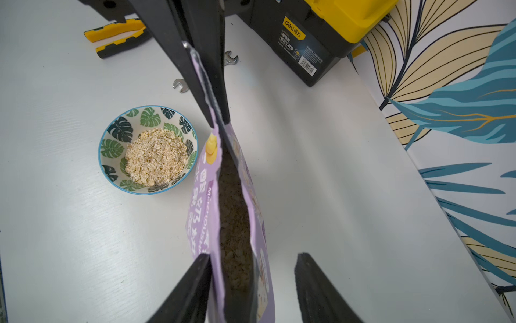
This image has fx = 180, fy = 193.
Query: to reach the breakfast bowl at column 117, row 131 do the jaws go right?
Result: no
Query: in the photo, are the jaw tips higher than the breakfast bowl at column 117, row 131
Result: no
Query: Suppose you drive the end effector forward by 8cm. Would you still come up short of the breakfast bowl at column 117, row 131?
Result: yes
